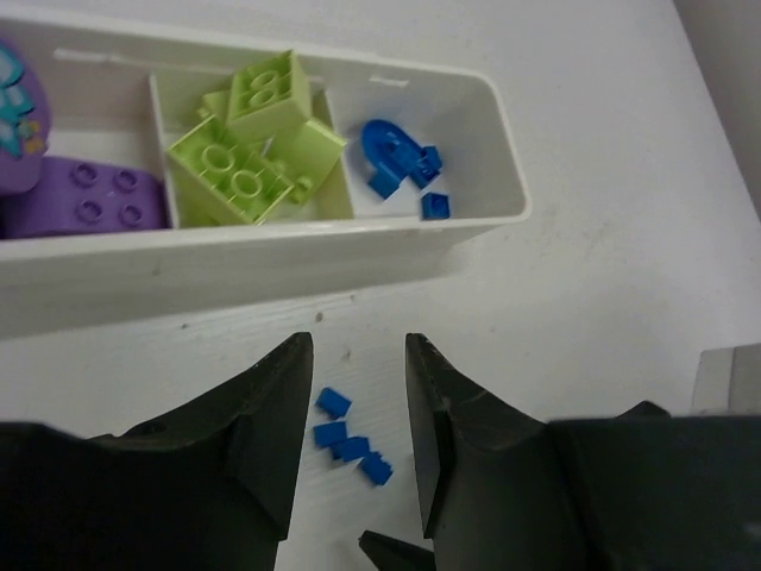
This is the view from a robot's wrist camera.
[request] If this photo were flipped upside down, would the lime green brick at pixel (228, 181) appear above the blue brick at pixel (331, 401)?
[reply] no
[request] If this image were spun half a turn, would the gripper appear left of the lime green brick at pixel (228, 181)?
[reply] yes
